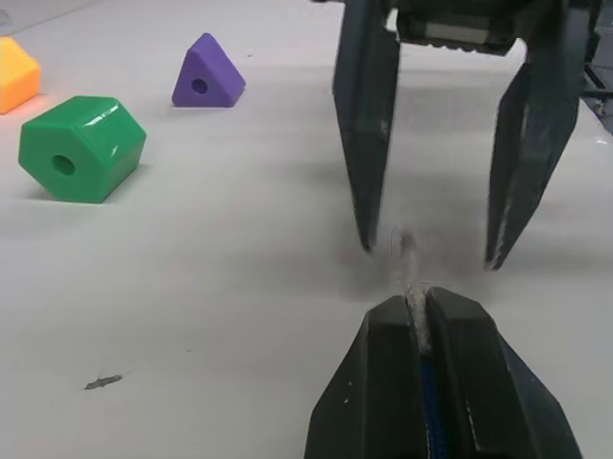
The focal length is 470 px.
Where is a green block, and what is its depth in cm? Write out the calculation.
Location: (81, 149)
Edges: (41, 185), (120, 103)
Span in pixels = √((120 − 41)² + (185 − 103)²) = 114 px
Physical span ≈ 4.0 cm
Distance from the camera = focal length × physical span ÷ span in pixels = 470 × 4.0 ÷ 114 = 16.5 cm
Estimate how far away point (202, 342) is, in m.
0.117
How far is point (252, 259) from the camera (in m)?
0.142
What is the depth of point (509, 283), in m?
0.137
